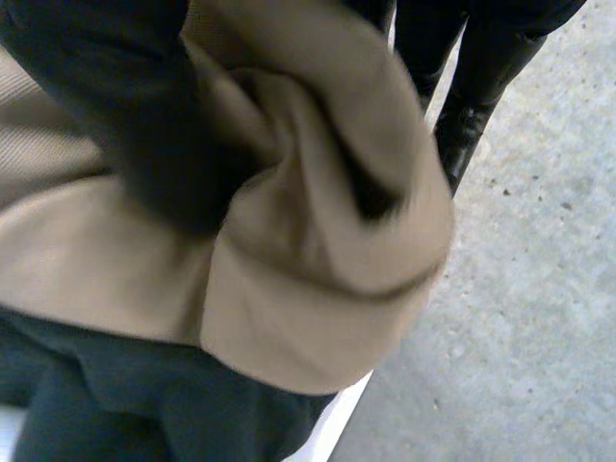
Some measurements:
I want to know how far the point at <507, 348> is from the point at <498, 193>. [millimeters] No need to be exact. Just the number. -> 220
In this picture, how far from the camera is the point at <498, 193> (millimeters)? No need to be exact. Just the number. -> 523
Judging from the image, how far is the point at <563, 331> from the point at <577, 431> (millimeters)? No need to be exact. Just the number. -> 138
What's the camera's distance to the point at <563, 331> (millimeters)? No need to be exact. Just the number. -> 505
